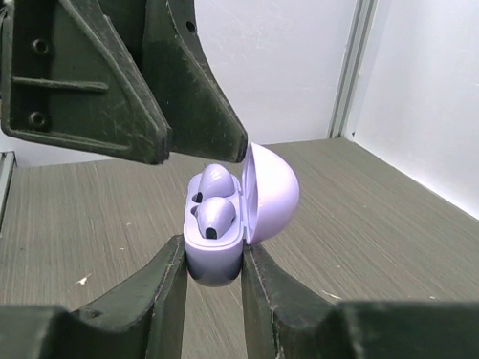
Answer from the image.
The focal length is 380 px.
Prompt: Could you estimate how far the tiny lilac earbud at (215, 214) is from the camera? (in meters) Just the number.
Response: 0.125

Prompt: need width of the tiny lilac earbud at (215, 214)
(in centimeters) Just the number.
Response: 1.3

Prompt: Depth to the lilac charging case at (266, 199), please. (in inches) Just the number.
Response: 4.7

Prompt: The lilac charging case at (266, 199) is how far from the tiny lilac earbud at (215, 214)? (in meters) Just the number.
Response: 0.018

